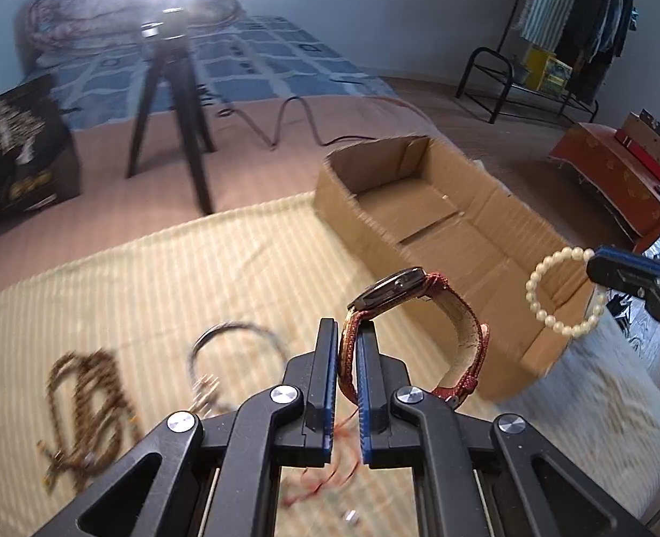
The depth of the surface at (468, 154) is 1.233 meters.
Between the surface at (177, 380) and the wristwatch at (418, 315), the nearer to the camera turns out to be the surface at (177, 380).
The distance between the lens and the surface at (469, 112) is 1.598 meters.
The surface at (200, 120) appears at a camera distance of 0.337 meters.
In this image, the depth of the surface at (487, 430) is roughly 0.065 meters.
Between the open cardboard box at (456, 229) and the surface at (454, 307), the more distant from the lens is the open cardboard box at (456, 229).
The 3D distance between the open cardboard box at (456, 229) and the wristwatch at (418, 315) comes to 0.143 meters.
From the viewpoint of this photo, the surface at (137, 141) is 0.305 meters away.
